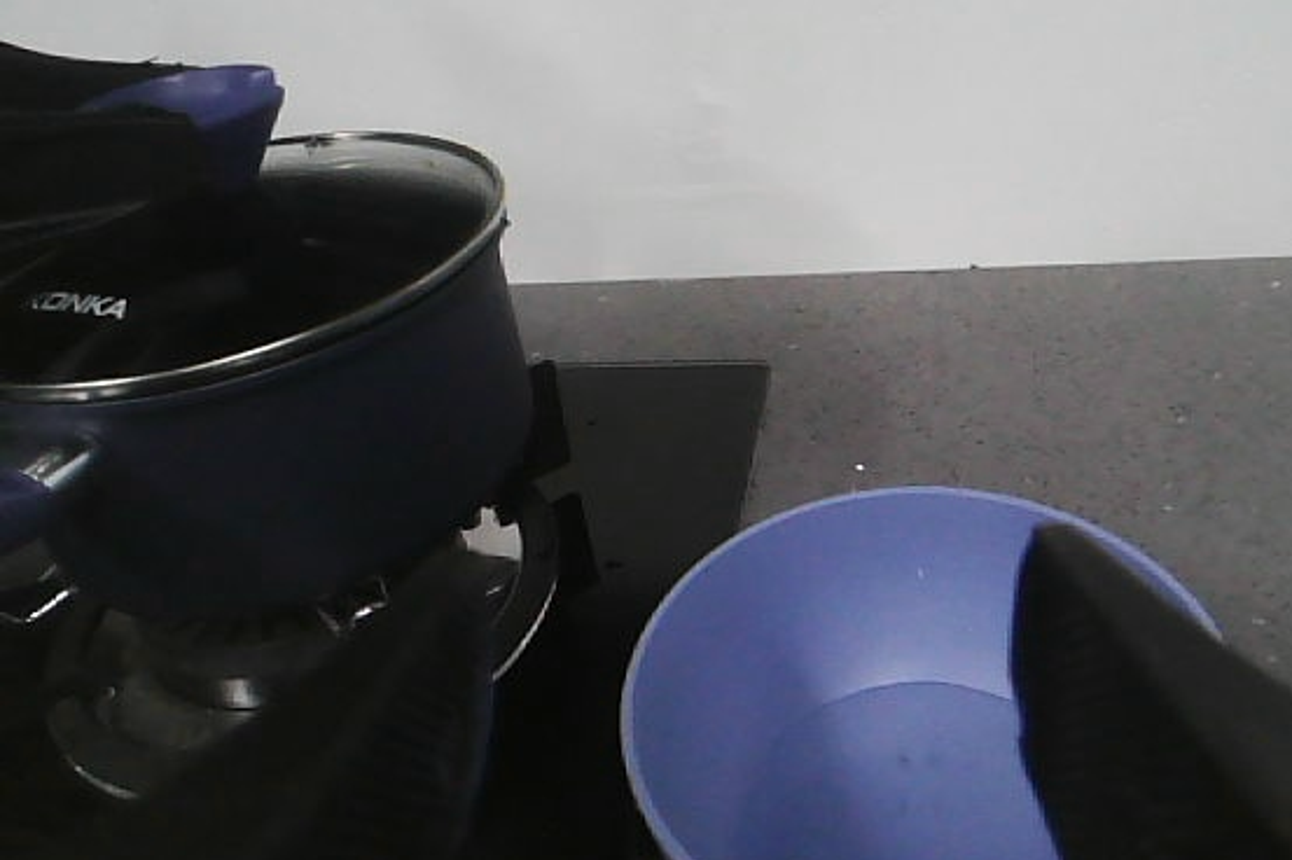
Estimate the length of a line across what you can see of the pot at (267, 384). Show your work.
Real size ≈ 12.8 cm
Edge pixels: (229, 196), (282, 604)
Apparent size = √((282 - 229)² + (604 - 196)²) = 411 px
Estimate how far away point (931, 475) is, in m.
0.474
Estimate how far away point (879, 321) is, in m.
0.586
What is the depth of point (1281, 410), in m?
0.487
